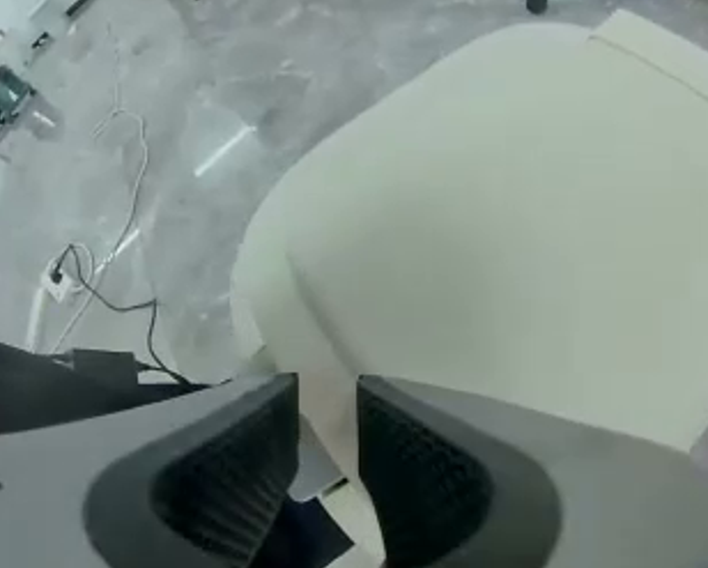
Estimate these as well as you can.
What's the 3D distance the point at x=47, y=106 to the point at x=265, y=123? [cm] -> 211.2 cm
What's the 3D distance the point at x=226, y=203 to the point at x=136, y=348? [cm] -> 39.6 cm
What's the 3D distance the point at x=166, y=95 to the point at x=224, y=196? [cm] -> 66.0 cm
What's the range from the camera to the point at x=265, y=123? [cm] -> 81.0 cm
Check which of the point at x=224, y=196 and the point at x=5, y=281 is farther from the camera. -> the point at x=5, y=281
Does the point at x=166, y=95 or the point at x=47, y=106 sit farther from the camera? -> the point at x=47, y=106
